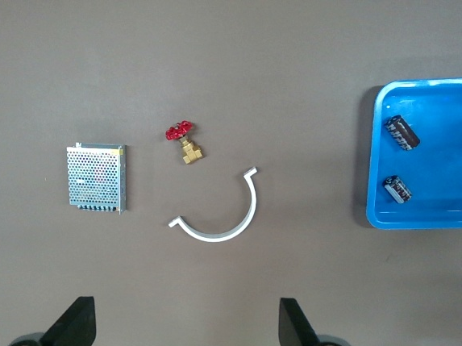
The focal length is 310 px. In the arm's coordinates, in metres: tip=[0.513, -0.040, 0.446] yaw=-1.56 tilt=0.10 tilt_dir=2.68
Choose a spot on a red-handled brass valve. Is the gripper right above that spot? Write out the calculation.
Red-handled brass valve: at (192, 152)
Going straight down, the gripper lands at: (212, 187)
Offset right in the picture ≈ -0.035 m
Offset up in the picture ≈ 0.068 m
Picture right, in the arm's axes = (cos(yaw), sin(yaw)) = (cos(-1.56), sin(-1.56)) = (0.011, -1.000)
Picture up, in the arm's axes = (-sin(yaw), cos(yaw)) = (1.000, 0.011)
Move = offset right * picture right + offset up * picture up = -0.035 * (0.011, -1.000) + 0.068 * (1.000, 0.011) = (0.068, 0.036) m
Target = tip + move = (0.513, -0.040) + (0.068, 0.036) = (0.581, -0.004) m
Distance to move = sqrt(0.068^2 + 0.036^2) = 0.077 m
Lined up (within 0.02 m)? 0.077 >= 0.02, so no
